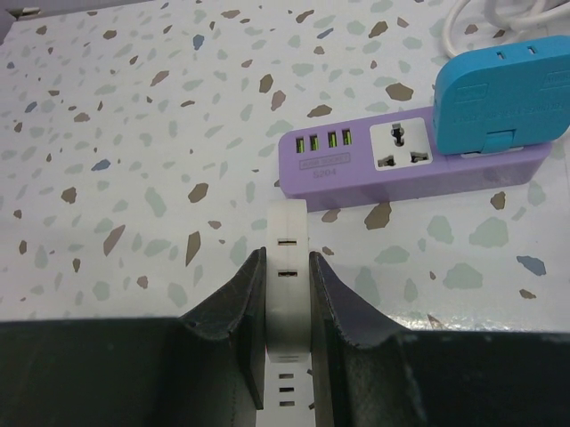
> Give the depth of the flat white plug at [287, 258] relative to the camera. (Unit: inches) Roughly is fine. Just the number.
5
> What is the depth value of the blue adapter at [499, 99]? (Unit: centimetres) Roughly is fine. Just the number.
17
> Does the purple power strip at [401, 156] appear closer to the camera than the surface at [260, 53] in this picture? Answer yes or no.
Yes
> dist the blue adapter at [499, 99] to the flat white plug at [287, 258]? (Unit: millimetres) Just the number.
130
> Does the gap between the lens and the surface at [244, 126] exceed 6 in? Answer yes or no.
Yes
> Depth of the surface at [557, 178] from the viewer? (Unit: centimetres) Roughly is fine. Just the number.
21
